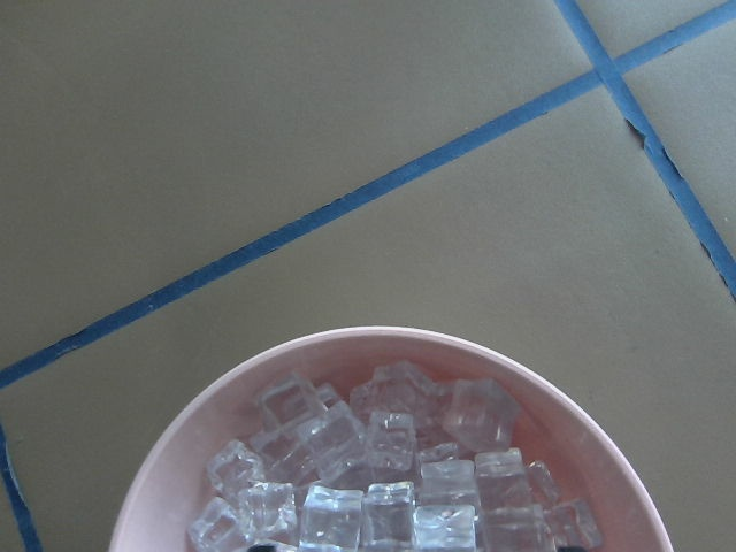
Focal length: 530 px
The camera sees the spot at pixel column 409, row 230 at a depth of 29.8 centimetres.
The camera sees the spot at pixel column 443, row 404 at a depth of 22.7 centimetres.
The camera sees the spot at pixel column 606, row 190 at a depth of 28.9 centimetres.
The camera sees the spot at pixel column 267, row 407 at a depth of 23.5 centimetres.
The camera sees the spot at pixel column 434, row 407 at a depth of 22.8 centimetres.
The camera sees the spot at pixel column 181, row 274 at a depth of 30.9 centimetres.
